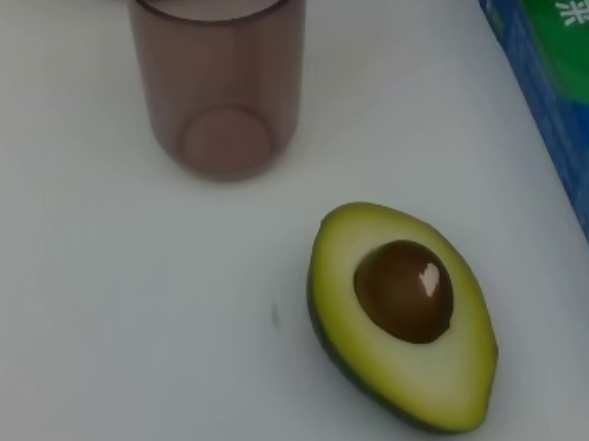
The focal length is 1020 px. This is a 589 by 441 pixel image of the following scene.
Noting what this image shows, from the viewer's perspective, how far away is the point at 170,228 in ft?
1.348

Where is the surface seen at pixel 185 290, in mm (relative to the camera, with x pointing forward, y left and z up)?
(394, 42, -27)

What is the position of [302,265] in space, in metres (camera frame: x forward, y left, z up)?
(0.405, -0.003, -0.018)

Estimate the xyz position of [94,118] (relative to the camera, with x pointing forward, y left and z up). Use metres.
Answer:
(0.443, 0.087, 0.045)

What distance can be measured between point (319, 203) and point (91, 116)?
109mm

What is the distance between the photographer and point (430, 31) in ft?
1.593

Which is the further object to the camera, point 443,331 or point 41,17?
point 41,17

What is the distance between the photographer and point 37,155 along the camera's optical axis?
42.8 centimetres

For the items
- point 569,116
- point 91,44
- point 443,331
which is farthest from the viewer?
point 91,44

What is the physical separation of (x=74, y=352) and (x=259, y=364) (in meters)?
0.069

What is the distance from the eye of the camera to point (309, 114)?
0.450 metres

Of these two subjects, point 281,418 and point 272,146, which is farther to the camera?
point 272,146

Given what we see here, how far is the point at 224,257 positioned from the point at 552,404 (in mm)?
135

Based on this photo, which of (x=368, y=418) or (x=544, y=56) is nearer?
(x=368, y=418)

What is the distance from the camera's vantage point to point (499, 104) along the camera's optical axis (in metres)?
0.459

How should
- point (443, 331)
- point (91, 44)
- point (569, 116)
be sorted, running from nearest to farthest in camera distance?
point (443, 331), point (569, 116), point (91, 44)

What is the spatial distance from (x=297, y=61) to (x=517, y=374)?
5.65 inches

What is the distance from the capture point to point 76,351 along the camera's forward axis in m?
0.376

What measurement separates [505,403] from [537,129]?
0.131 m

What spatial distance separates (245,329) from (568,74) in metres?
0.164

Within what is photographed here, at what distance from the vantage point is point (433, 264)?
35.9cm

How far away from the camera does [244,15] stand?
1.212ft

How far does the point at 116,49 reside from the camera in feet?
1.540
